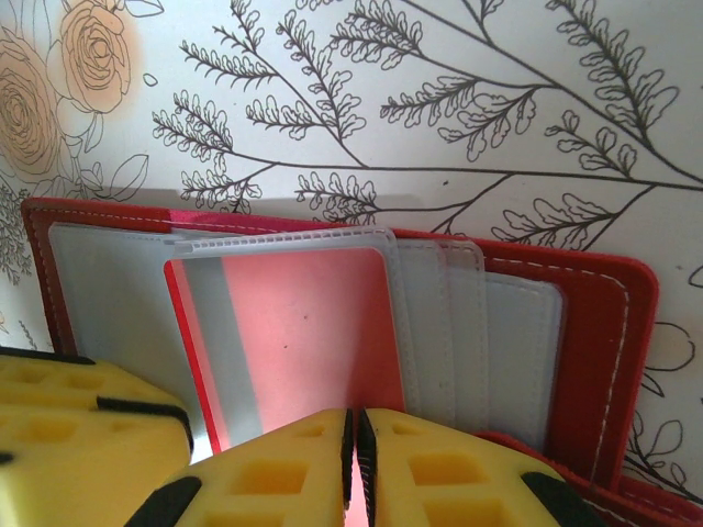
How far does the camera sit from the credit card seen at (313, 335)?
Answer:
9.6 cm
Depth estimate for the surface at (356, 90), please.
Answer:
8.0 cm
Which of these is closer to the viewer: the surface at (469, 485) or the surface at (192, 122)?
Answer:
the surface at (469, 485)
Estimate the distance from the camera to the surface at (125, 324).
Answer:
13.1 cm
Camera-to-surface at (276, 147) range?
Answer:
9.1 cm
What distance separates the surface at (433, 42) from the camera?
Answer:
7.2 cm
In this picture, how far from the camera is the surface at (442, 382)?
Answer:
8.8 cm
